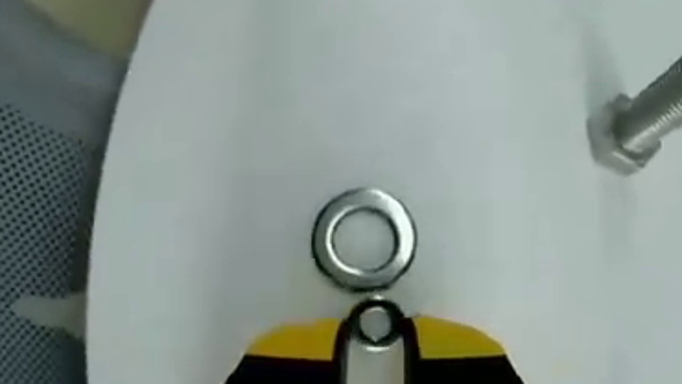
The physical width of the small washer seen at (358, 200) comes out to 3.6 centimeters.
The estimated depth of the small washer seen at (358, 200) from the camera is 13.8 centimeters.
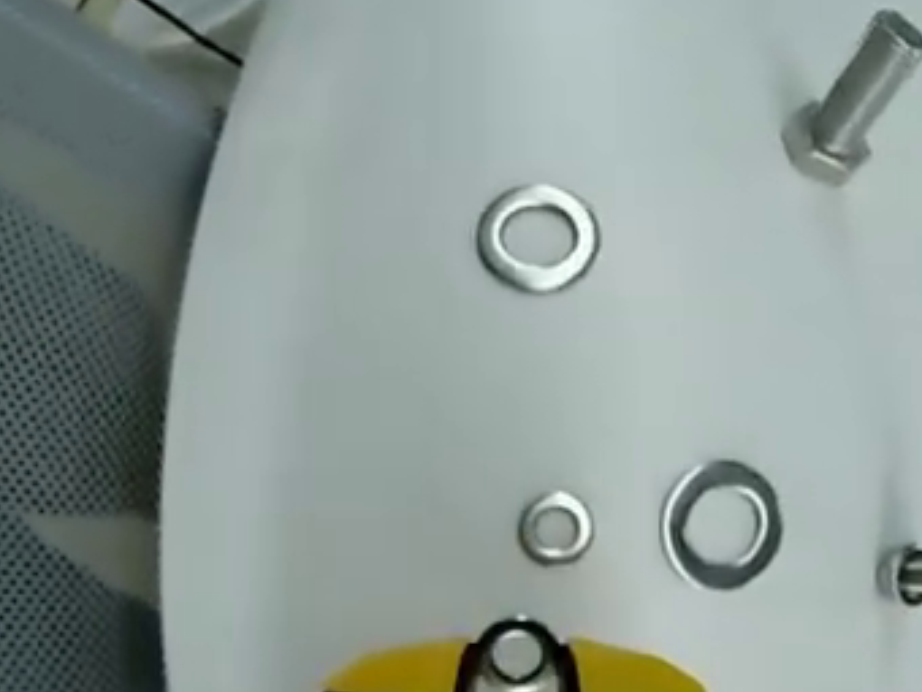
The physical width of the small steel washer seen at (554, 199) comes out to 3.6 centimeters.
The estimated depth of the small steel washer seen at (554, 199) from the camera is 17.0 centimeters.
